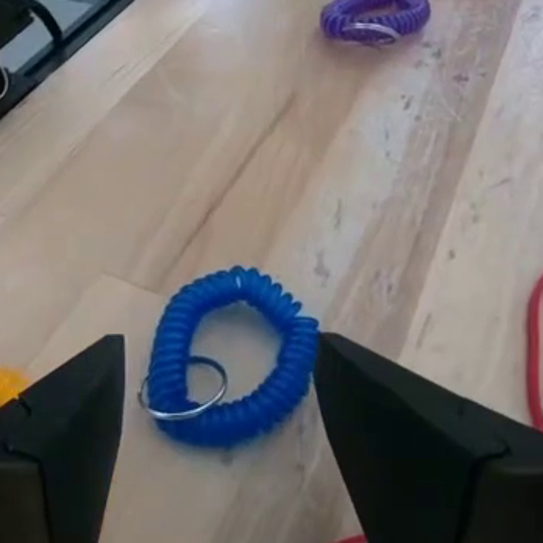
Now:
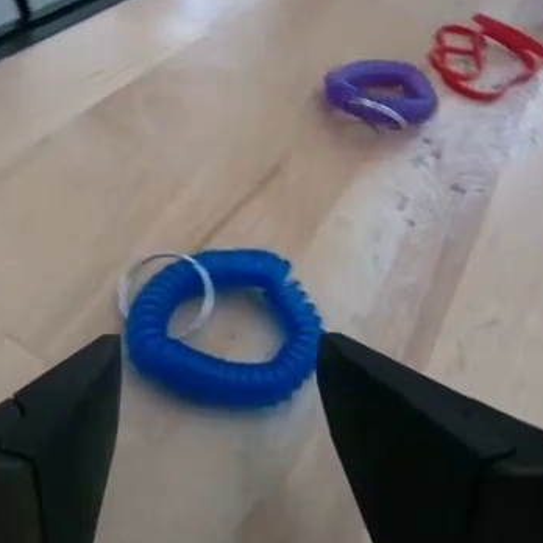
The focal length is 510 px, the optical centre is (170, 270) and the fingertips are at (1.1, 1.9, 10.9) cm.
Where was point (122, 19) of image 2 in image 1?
[134, 17]
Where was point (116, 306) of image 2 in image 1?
[178, 233]
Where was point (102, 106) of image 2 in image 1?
[133, 92]
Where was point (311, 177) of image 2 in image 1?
[322, 100]
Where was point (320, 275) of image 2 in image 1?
[342, 178]
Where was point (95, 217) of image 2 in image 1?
[147, 175]
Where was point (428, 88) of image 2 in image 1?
out of view
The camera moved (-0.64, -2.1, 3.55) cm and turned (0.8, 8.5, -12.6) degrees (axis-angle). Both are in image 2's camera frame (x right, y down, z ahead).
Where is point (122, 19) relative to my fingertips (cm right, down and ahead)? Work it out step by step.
Same point in image 1: (134, 17)
Lens distortion: small
Without the rotation = (134, 17) rotated by (-0.8, -8.5, 12.6) degrees = (114, 12)
Shift in x = 114 - 122 = -8 px, too small to triangulate
Depth by eye ~ 23.2 cm
Right of the camera = (x - centre x) * depth / focal length = (122 - 170) * 23.2 / 510 = -2.2 cm
Down from the camera = (y - centre y) * depth / focal length = (19 - 270) * 23.2 / 510 = -11.4 cm
From the fingertips = (right, down, depth) - fingertips = (-2.2, -11.4, 23.2) - (1.1, 1.9, 10.9) = (-3.3, -13.3, 12.3) cm
Between the fingers? no
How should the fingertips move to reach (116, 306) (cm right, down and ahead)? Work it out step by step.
Same point in image 1: (178, 233)
Lens distortion: small
Without the rotation = (178, 233) rotated by (-0.8, -8.5, 12.6) degrees = (110, 234)
Shift in y = 234 - 306 = -72 px
Pixels from centre = 234 - 270 = -36 px
Depth = (focal length * move down - pixels from centre * move ahead) / shift = (510 * (-2.1) - (-36) * 3.55) / (-72) = (-1071 - (-127.8)) / (-72) = -943.2 / (-72) = 13.1 cm
Right of the camera = (x - centre x) * depth / focal length = (116 - 170) * 13.1 / 510 = -1.4 cm
Down from the camera = (y - centre y) * depth / focal length = (306 - 270) * 13.1 / 510 = 0.9 cm
From the fingertips = (right, down, depth) - fingertips = (-1.4, 0.9, 13.1) - (1.1, 1.9, 10.9) = (-2.5, -1.0, 2.2) cm
Between the fingers? no
